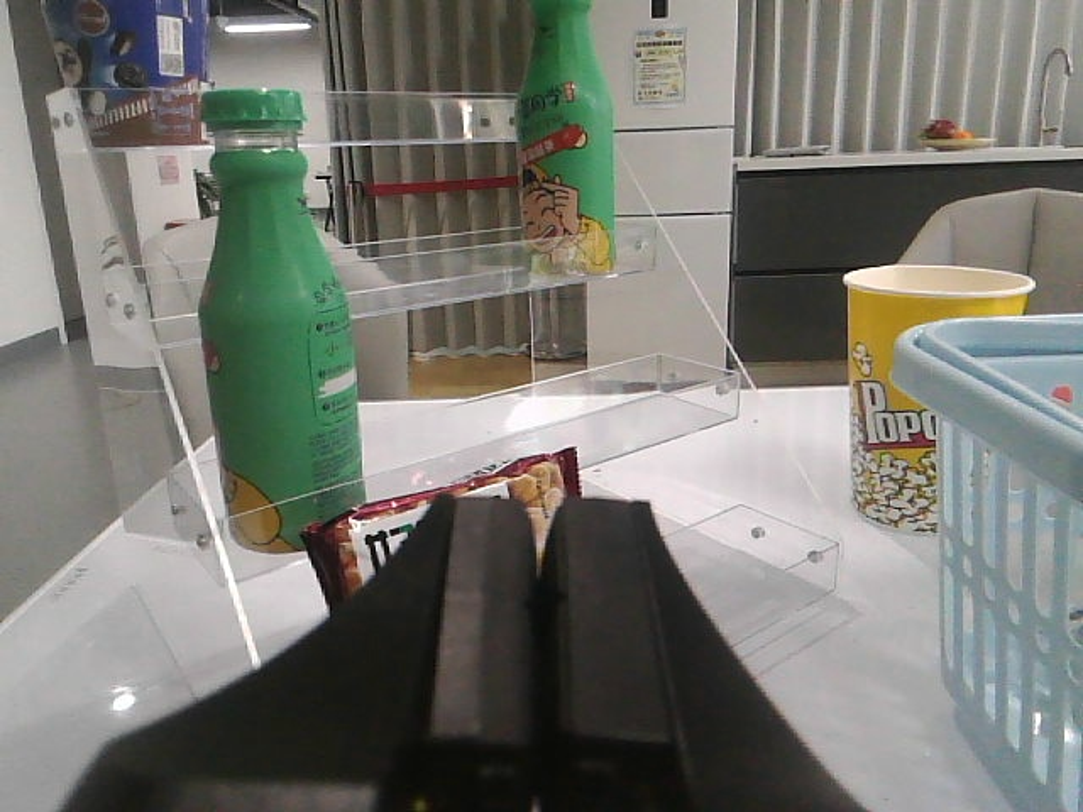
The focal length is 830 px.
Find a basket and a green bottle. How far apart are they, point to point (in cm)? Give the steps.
Basket: pixel (999, 379), depth ≈ 31.1 cm
Green bottle: pixel (276, 330), depth ≈ 35.7 cm
Gap across the image ≈ 28.5 cm
Depth gap = 35.7 - 31.1 = 4.6 cm
Straight-line distance = √(gap across the image² + depth gap²) = √(28.5² + 4.6²) = 28.9 cm
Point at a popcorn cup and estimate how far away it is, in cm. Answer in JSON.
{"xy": [892, 296], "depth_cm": 55.0}
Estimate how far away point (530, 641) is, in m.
0.08
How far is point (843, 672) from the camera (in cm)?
44.8
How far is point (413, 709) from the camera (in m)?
0.07
